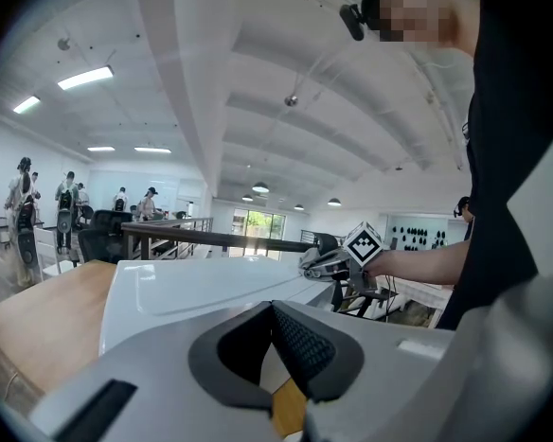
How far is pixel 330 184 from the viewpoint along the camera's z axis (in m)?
5.776

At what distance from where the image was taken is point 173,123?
3.095m

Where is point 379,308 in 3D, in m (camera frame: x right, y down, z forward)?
(1.689, 1.400, 1.817)

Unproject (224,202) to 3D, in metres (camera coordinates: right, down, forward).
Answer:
(-2.072, -0.776, 5.553)

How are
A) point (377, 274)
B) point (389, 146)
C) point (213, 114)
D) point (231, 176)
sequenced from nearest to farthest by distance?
point (377, 274) → point (213, 114) → point (389, 146) → point (231, 176)

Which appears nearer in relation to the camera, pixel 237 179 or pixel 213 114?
pixel 213 114

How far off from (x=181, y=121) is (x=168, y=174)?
4.008 meters

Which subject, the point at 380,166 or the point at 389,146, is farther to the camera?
the point at 380,166

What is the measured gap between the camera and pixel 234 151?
453.4 centimetres

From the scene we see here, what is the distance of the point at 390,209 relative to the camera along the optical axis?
4.236 metres

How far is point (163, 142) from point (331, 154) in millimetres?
5526

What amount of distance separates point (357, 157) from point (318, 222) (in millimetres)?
2774

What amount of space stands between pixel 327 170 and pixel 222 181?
4.014 m

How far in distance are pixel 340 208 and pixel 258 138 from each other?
405.0cm

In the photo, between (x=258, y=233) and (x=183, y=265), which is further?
(x=258, y=233)

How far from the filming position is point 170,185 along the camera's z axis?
436.2 cm

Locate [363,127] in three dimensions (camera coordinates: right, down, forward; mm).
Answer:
(2050, -2240, 2791)

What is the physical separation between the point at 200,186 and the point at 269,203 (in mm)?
2683

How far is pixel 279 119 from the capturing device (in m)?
2.975

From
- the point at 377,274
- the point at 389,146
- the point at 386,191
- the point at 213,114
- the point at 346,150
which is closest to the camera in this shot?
the point at 377,274

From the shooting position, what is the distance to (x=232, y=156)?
484.3cm

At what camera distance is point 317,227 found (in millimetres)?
5598

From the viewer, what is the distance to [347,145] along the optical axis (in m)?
3.573
